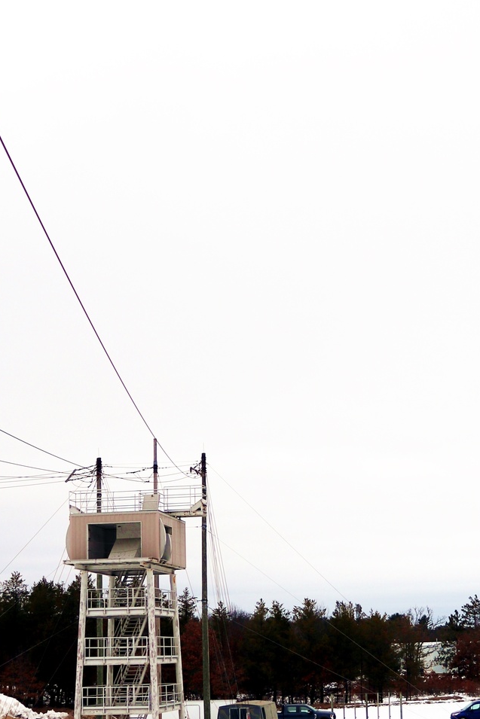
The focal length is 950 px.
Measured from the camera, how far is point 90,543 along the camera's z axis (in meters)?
38.6

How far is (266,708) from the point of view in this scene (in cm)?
4028

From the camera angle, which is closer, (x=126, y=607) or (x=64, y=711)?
(x=126, y=607)

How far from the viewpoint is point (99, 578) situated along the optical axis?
41.0 metres

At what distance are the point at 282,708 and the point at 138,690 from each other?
1346 cm

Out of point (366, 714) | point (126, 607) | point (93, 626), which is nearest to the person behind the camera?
point (126, 607)

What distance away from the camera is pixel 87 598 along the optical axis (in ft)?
126

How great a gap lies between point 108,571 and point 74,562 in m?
1.75

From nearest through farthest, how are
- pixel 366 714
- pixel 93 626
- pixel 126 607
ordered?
pixel 126 607, pixel 366 714, pixel 93 626

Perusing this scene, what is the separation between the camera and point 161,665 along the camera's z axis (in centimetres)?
3900

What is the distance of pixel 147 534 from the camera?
125ft

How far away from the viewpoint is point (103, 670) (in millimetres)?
50116

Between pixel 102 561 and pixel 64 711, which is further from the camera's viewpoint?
pixel 64 711

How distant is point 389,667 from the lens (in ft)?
248

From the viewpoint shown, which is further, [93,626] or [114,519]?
[93,626]

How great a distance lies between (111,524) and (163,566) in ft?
9.11

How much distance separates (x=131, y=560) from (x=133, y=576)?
3670 mm

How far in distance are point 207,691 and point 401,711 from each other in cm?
2266

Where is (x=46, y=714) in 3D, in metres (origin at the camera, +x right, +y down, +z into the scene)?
(-14.14, 25.86, 67.43)

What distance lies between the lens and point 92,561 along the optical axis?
124ft

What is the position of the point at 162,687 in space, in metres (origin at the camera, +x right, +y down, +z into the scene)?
(-3.46, 14.59, 41.05)

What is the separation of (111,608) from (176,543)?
459 cm

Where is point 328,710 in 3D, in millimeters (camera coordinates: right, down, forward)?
(5481, 21932, 57332)
